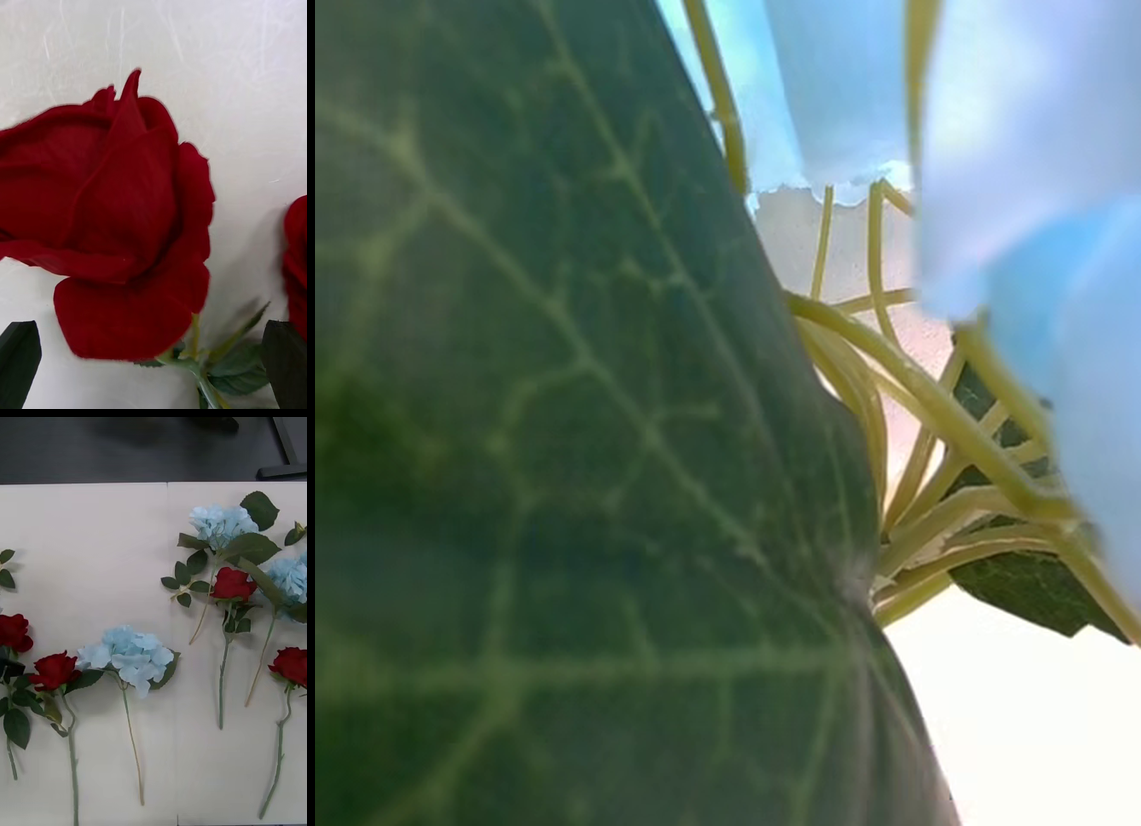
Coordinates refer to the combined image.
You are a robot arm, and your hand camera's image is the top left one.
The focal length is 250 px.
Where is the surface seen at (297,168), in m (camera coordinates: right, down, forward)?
(0.080, -0.020, 0.137)

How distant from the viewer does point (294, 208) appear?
12.7 cm

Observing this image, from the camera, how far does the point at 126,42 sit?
111 millimetres

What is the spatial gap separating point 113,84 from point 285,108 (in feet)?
0.294

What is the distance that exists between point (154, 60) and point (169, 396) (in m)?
0.179

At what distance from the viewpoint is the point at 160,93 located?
11.7cm

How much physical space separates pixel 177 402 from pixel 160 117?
0.515 ft

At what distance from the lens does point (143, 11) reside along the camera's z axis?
110 millimetres

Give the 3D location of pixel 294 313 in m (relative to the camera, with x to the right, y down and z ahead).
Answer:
(0.085, 0.065, 0.148)

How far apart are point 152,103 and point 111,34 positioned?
35 millimetres

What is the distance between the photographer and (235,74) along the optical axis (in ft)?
0.403

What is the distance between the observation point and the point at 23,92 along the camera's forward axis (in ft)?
0.349

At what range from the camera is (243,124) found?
5.02 inches

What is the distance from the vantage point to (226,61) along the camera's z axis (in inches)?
4.76

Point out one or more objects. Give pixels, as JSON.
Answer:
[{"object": "bloom", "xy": [115, 223]}]
